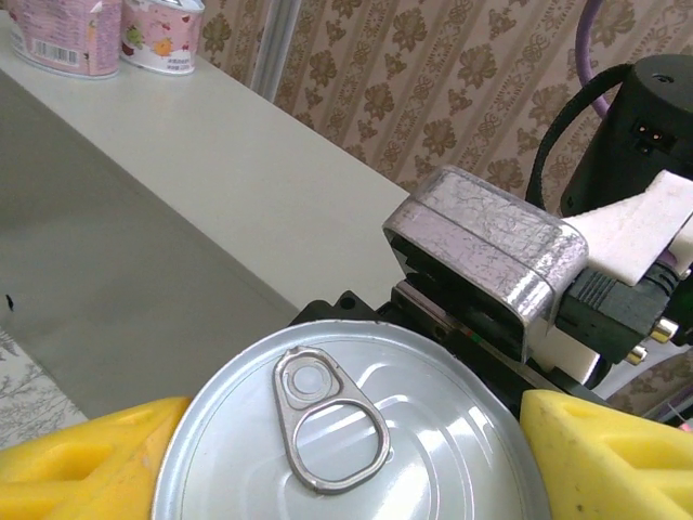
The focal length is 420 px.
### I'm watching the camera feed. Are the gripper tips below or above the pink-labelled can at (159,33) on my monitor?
The gripper tips appear below the pink-labelled can at (159,33) in the photo.

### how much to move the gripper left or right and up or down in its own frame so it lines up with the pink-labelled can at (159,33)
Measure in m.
You'd move 0.173 meters to the left and 0.092 meters up.

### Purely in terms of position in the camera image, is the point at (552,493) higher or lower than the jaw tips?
The point at (552,493) is lower in the camera image.

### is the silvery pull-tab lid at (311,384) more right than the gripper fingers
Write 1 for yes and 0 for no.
0

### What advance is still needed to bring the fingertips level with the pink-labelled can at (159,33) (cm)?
35.3 centimeters more.

